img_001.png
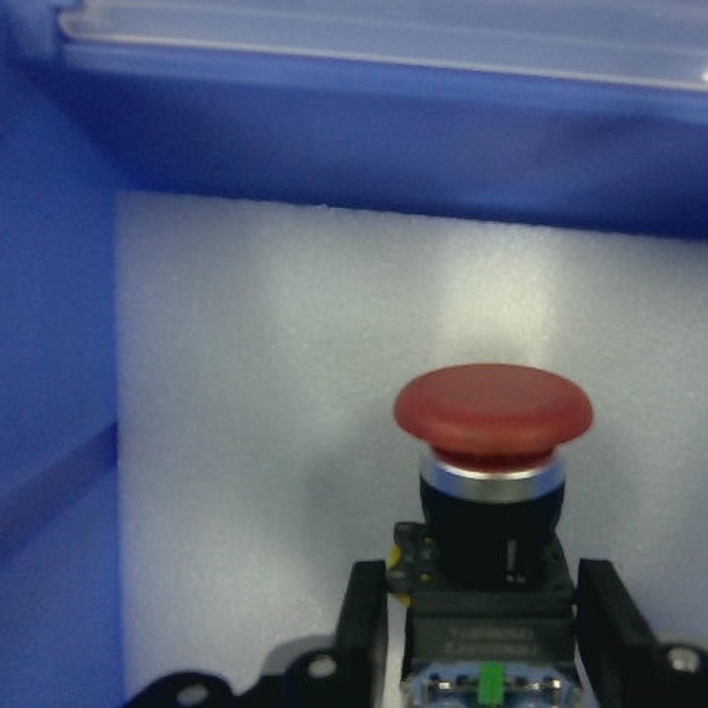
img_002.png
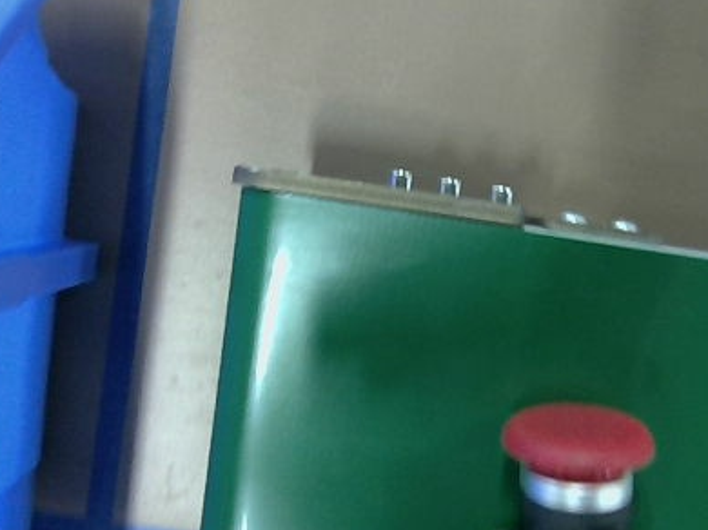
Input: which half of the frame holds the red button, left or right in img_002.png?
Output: Right
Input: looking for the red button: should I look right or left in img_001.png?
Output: Right
